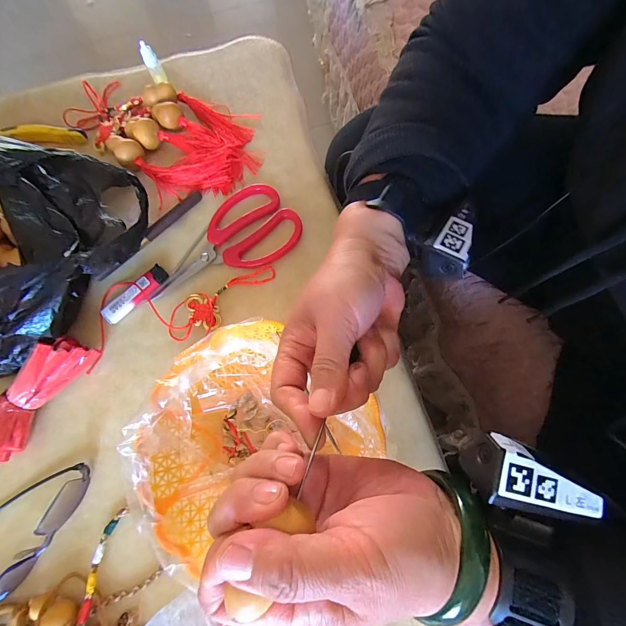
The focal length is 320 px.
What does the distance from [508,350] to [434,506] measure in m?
0.367

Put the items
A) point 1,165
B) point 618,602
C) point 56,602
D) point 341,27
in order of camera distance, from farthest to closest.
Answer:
1. point 341,27
2. point 1,165
3. point 56,602
4. point 618,602

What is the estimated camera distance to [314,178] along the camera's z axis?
39.6 centimetres

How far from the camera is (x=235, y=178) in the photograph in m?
0.398

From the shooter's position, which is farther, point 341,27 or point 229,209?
point 341,27

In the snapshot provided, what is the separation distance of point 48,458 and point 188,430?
5.92 inches

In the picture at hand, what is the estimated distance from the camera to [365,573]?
5.08 inches

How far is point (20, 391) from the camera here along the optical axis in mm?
308

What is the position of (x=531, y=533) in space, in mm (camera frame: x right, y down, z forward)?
(119, 120, 173)

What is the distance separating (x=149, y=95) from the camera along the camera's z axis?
41.2 cm

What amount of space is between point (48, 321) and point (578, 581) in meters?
0.428

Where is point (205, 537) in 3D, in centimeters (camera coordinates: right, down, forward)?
(-9.1, 18.9, 26.7)

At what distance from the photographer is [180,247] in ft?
1.238

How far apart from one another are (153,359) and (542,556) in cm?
35.2

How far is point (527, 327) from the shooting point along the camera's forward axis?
458mm

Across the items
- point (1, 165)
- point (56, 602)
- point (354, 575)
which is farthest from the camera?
point (1, 165)

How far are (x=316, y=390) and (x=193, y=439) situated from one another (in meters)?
0.182

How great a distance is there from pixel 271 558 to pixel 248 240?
1.017ft

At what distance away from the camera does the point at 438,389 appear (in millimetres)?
624

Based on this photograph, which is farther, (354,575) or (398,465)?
(398,465)

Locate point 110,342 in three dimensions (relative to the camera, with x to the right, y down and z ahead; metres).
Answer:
(-0.222, 0.033, 0.348)

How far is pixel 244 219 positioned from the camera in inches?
14.85

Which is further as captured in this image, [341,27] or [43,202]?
[341,27]
